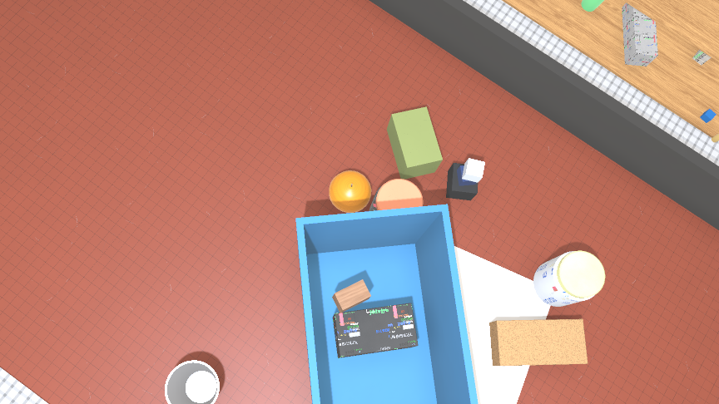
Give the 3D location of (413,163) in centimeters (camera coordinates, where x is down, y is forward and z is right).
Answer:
(-6.2, 101.5, 8.6)

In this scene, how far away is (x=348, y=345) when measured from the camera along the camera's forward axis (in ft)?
3.019

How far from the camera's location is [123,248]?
1010 mm

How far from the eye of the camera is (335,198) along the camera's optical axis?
100.8 cm

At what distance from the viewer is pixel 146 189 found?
1038 mm

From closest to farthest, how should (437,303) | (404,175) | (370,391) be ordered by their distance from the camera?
1. (437,303)
2. (370,391)
3. (404,175)

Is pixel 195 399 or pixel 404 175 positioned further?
pixel 404 175

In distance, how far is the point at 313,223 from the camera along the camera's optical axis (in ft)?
2.682

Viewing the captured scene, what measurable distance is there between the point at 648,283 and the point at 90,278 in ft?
2.976

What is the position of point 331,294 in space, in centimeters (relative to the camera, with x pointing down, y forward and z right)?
(14.8, 101.2, -4.4)

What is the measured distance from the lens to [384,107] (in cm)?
110.9

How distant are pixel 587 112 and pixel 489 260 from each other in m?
0.291

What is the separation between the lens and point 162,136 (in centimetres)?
106.3

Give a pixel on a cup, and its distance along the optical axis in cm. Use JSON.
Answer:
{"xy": [191, 387], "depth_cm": 96.0}

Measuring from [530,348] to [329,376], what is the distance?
0.312 m

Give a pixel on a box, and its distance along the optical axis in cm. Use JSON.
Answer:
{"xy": [374, 330], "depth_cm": 92.9}

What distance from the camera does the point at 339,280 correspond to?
1.019 m

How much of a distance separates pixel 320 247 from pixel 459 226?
244 mm

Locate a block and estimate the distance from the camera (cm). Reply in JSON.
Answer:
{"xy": [414, 143], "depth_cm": 102.4}
